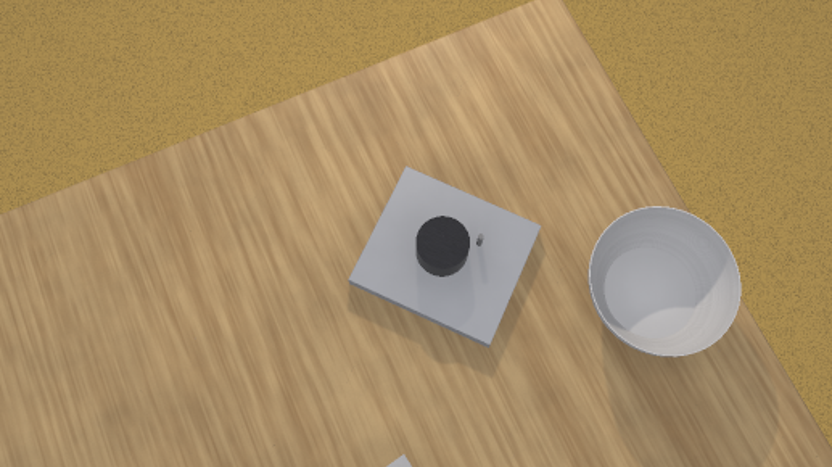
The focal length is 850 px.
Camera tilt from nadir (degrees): 17
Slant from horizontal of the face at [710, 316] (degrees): 60
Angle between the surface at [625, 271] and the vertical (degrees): 90
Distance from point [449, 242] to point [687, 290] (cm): 22.8
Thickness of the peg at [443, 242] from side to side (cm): 4.8
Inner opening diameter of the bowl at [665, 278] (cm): 13.1
